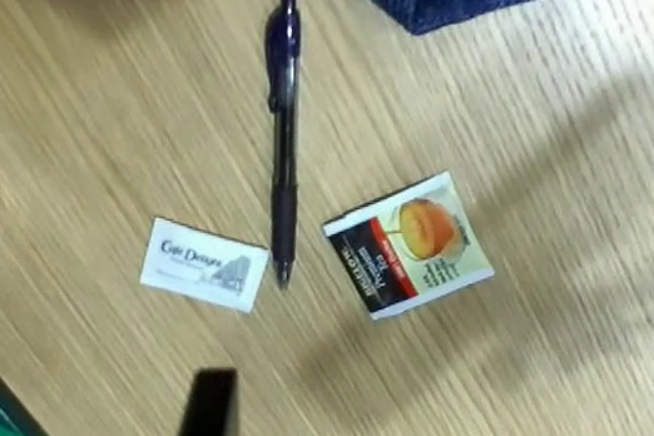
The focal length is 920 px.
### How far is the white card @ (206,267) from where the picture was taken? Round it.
approximately 45 cm

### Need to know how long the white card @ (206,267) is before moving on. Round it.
approximately 6 cm

